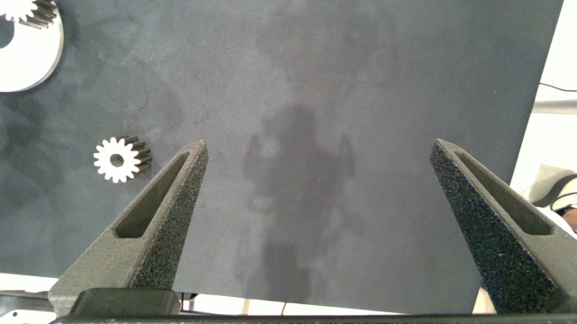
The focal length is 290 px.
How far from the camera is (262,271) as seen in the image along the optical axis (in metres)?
0.381

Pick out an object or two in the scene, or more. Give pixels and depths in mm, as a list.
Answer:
- small gear (117, 159): 330 mm

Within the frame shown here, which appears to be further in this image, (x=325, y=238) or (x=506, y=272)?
(x=325, y=238)

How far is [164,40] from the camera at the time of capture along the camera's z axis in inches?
12.85

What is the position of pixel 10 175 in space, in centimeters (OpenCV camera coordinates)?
(-34.0, 1.5, 35.1)

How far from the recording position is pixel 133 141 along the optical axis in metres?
0.341

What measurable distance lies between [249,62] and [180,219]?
0.270m

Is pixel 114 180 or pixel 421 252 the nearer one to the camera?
pixel 114 180

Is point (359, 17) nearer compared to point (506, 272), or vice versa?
point (506, 272)

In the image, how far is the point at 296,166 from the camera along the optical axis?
1.170 ft

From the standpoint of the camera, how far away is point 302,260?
379mm

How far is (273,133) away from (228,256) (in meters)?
0.168

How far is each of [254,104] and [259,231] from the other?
0.518ft

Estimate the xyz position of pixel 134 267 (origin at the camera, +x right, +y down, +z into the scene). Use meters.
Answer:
(-0.037, 0.025, 0.068)

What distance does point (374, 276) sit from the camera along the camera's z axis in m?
0.386

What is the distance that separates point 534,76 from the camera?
34.2 cm

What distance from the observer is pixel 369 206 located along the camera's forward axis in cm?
36.8

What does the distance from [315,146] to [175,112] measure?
0.557ft
